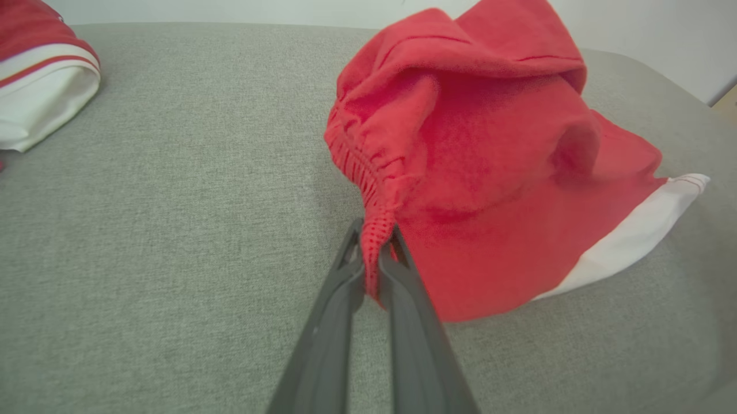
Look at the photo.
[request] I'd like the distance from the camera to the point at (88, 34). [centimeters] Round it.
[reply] Roughly 28 cm.
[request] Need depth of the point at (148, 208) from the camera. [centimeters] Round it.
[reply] The camera is 17 cm from the point at (148, 208).
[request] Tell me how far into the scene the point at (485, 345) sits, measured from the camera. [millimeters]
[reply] Looks like 155 mm.
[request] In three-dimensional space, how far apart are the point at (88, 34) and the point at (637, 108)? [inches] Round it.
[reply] That's roughly 25 in.
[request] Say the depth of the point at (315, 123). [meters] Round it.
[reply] Approximately 0.22 m.
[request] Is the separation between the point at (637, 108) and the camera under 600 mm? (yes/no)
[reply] Yes.
